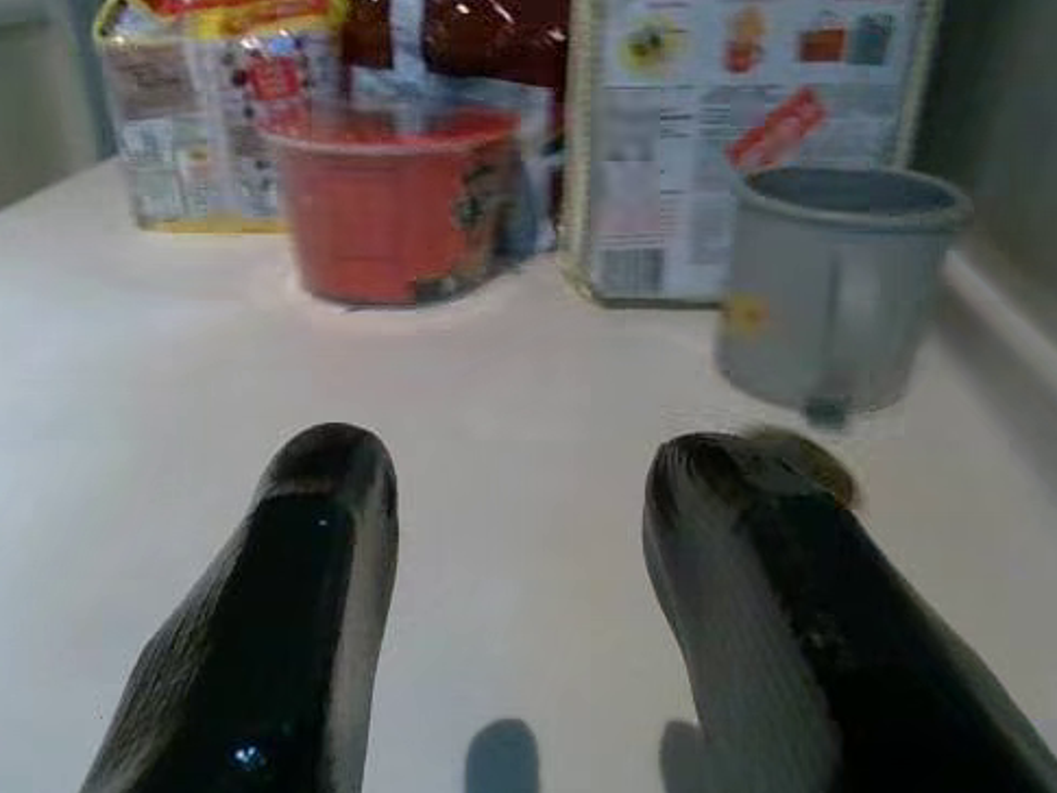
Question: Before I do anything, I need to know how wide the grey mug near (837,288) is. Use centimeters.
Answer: ~7.5 cm.

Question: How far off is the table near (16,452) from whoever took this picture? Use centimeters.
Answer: ~32.3 cm.

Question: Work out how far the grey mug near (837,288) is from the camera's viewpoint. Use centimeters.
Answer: ~30.7 cm.

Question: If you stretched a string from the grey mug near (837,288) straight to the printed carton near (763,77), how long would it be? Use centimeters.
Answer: ~11.7 cm.

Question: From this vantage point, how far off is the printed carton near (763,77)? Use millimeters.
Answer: ~372 mm.

